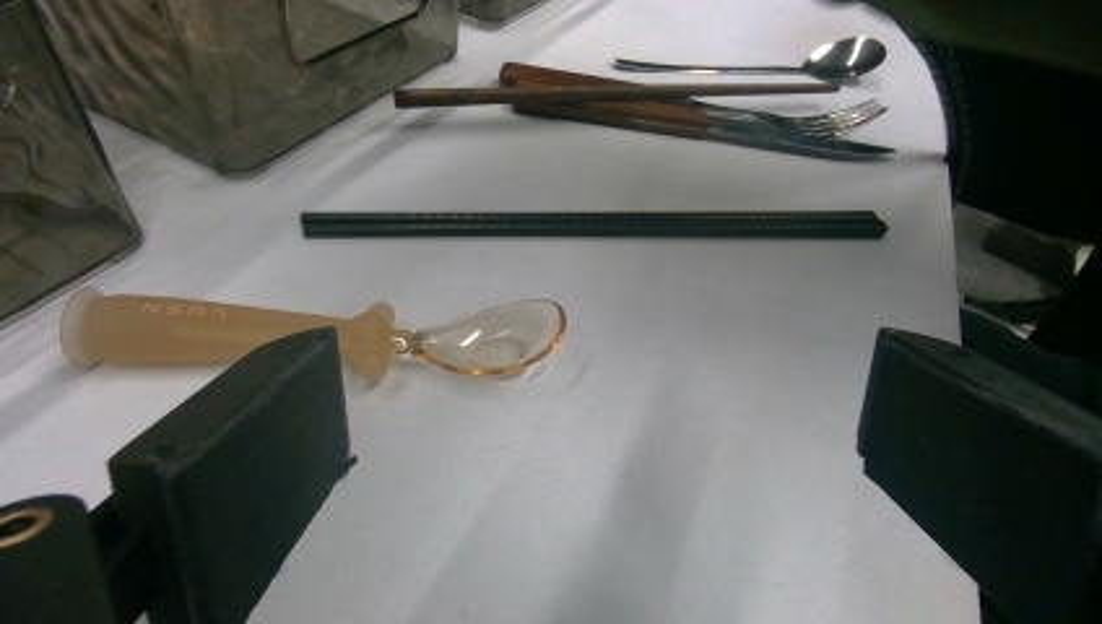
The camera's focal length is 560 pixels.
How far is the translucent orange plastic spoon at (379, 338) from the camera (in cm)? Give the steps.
Physical size ≈ 13.0 cm
Edges: (61, 331), (559, 342)
Size in the image = sqrt((559 - 61)^2 + (342 - 331)^2) = 498 px
Depth = focal length * physical size / size in the image = 560 * 13.0 / 498 = 14.6 cm
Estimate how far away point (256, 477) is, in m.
0.065
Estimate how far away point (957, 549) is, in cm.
7.1
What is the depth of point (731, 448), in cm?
16.0
